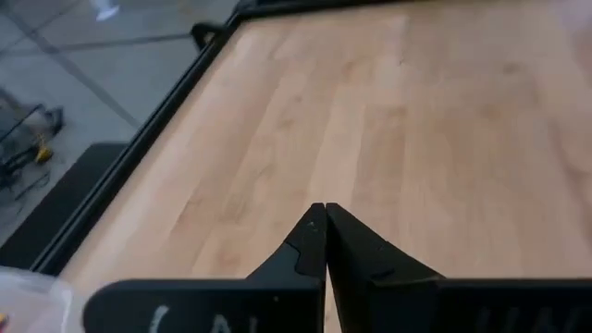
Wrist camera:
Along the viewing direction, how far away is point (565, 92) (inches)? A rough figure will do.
13
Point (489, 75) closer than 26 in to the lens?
Yes
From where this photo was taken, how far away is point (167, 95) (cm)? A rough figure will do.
48
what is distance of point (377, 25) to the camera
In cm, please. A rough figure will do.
50
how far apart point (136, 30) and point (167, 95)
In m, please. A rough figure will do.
3.46
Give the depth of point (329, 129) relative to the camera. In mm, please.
369
